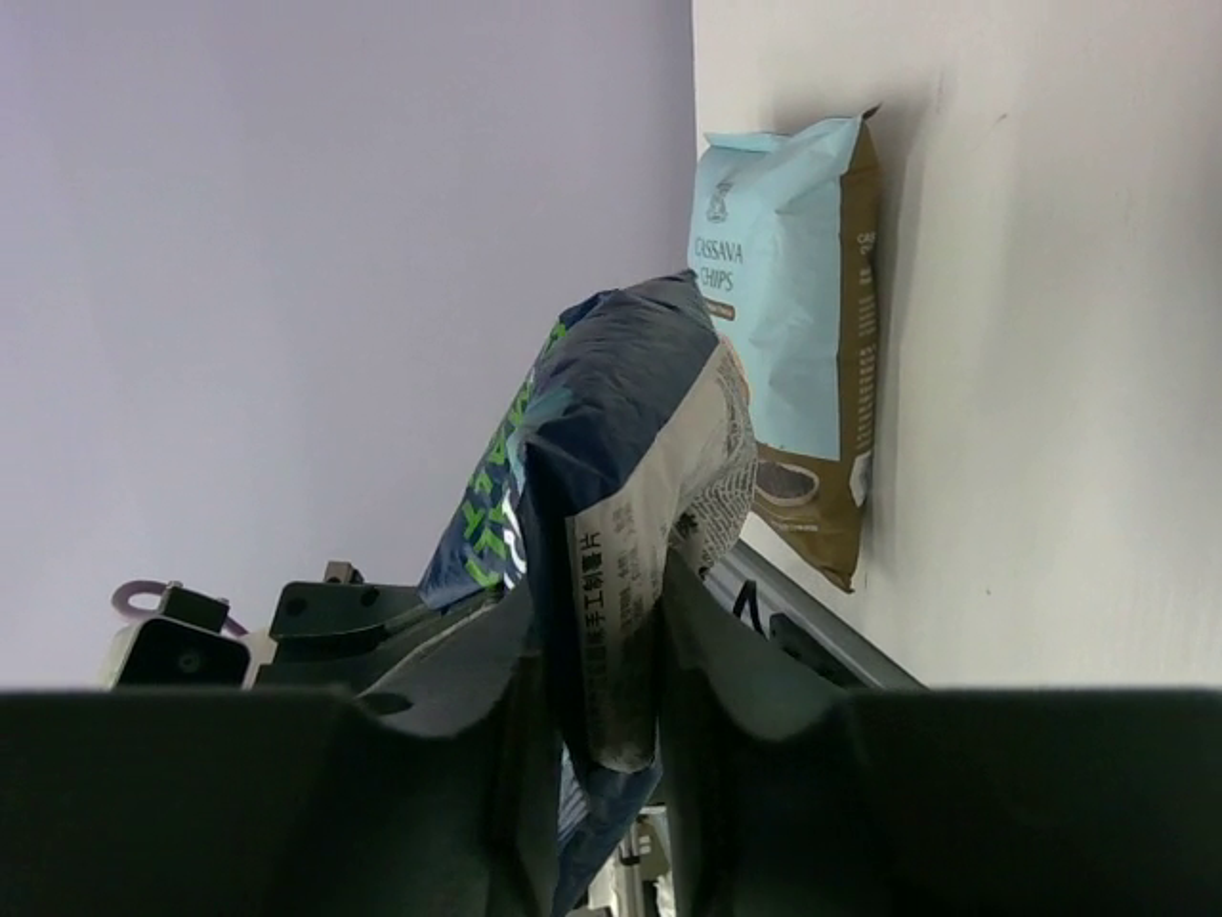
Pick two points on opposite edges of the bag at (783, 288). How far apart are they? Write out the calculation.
Real span ≈ 22.7 cm
Endpoints: (780, 533), (785, 137)
Apparent span = √((785 − 780)² + (533 − 137)²) = 396 px
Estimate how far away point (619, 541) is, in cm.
10.8
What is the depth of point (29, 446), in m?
0.638
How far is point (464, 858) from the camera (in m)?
0.061
